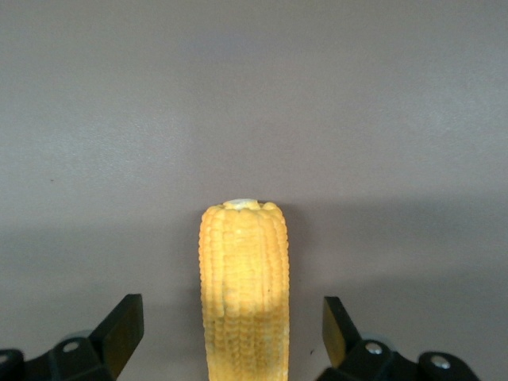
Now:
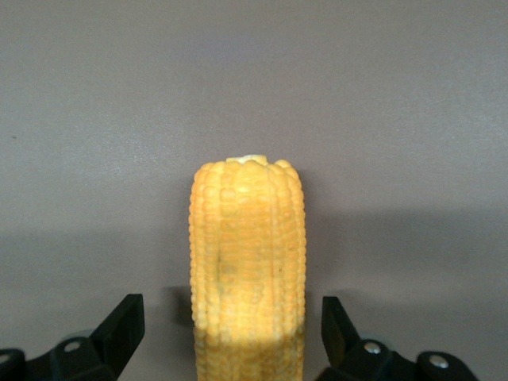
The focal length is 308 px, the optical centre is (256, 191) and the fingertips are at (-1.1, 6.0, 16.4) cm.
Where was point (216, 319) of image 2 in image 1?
[221, 327]
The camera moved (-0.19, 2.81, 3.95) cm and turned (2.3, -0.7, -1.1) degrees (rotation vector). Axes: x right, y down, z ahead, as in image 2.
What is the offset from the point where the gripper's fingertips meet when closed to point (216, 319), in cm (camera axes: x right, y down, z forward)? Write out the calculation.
Match in image 1: (221, 327)
Lens distortion: small
Without the rotation = (221, 327) rotated by (-2.3, 0.7, 1.1) degrees = (221, 341)
Shift in y = 341 - 319 = 22 px
Pixels from centre = 341 - 191 = 150 px
Depth = (focal length · move down - pixels from centre · move ahead) / shift = (308 · 2.81 - 150 · 3.95) / 22 = (865.48 - 592.5) / 22 = 272.98 / 22 = 12.4 cm
Right of the camera = (x - centre x) · depth / focal length = (216 - 256) · 12.4 / 308 = -1.6 cm
Down from the camera = (y - centre y) · depth / focal length = (319 - 191) · 12.4 / 308 = 5.2 cm
Offset = (right, down, depth) - fingertips = (-1.6, 5.2, 12.4) - (-1.1, 6.0, 16.4) = (-0.5, -0.8, -4.0) cm
Between the fingers? maybe
